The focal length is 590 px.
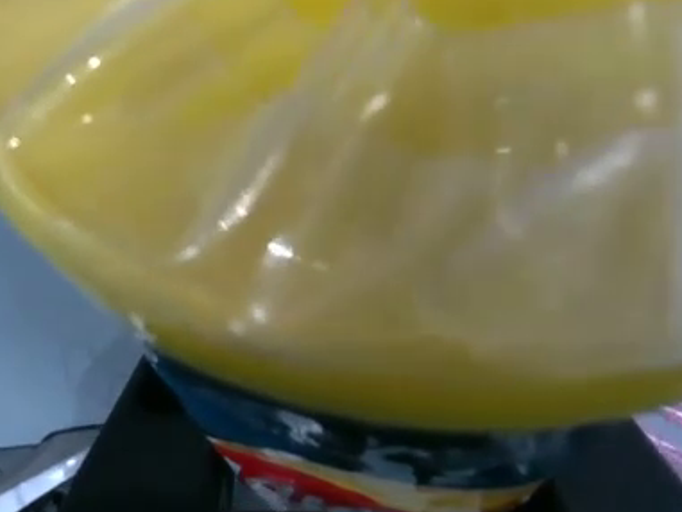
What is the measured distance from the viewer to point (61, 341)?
1.20m

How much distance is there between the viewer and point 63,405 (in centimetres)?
114.9

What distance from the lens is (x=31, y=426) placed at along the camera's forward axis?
44.71 inches

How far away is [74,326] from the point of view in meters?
1.21

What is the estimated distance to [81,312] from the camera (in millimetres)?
1217

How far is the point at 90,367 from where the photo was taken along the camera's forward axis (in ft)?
3.84

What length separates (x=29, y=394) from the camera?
1163 mm

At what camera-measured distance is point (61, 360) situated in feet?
3.88
